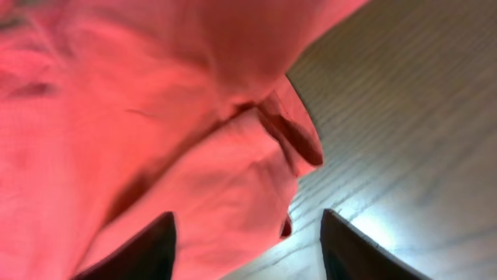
Query: Need depth of the red cloth at (156, 124) from the camera. (Unit: centimeters) Use a full sentence.
Result: The red cloth at (156, 124) is at a depth of 19.5 centimeters.
Query: which direction should the robot hand go, and how much, to face the red cloth at (156, 124) straight on
(Unit: centimeters) Use a full sentence.
Result: The sideways and vertical offset from the gripper's axis to the red cloth at (156, 124) is 7.0 centimeters to the left and 0.0 centimeters up.
